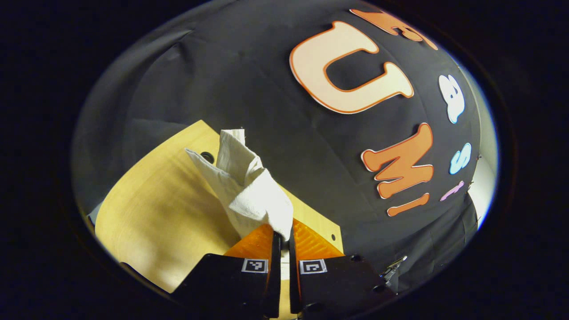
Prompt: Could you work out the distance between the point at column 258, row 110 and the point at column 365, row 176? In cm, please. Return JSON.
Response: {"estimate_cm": 48.1}

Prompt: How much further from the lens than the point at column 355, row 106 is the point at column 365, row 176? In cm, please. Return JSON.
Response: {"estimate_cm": 16.7}

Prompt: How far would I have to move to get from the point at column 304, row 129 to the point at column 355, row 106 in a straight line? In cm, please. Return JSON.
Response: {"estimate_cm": 17.6}

